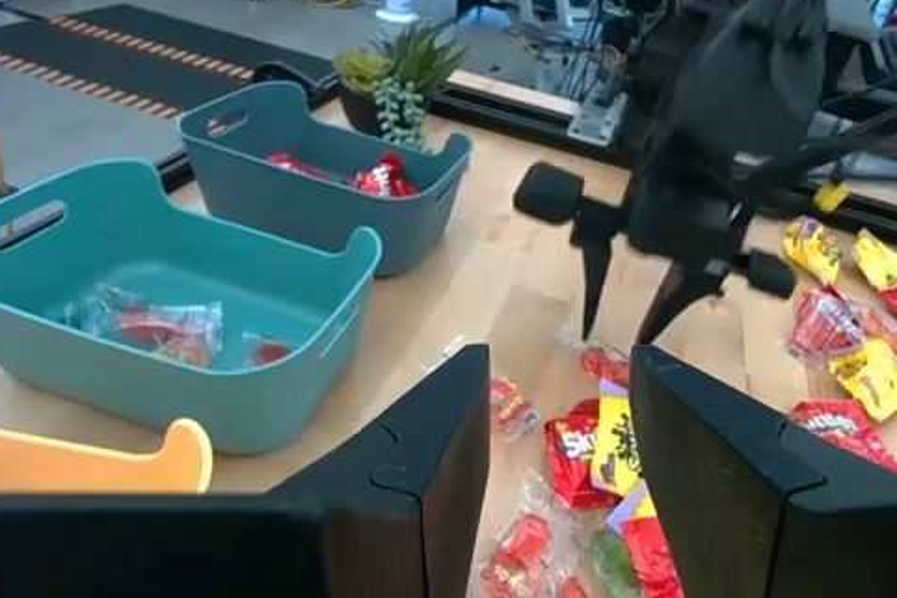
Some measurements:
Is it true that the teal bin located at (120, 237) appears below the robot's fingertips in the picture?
no
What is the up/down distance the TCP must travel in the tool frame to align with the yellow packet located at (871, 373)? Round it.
down by 0.17 meters
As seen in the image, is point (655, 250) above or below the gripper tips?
above
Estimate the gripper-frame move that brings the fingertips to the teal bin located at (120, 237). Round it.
left by 0.27 meters, then down by 0.06 meters, then forward by 0.28 meters
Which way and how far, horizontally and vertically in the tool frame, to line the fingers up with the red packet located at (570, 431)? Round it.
right by 0.02 meters, then down by 0.15 meters
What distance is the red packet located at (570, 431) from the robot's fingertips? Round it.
0.25 meters
